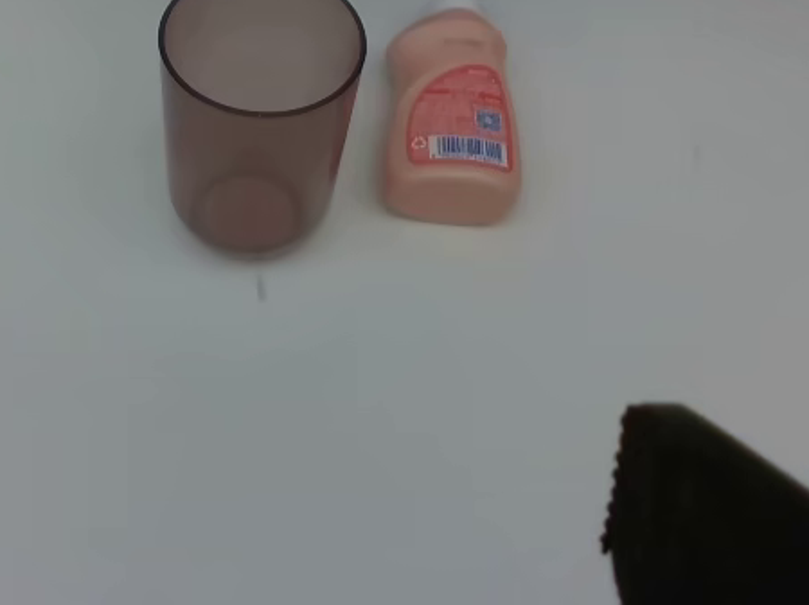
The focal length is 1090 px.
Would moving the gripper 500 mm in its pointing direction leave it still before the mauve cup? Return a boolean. False
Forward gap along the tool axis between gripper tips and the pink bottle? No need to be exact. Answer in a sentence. The axial distance from the jaws to the pink bottle is 280 mm.
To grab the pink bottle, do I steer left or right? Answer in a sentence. To line up with the pink bottle, the gripper must shift right.
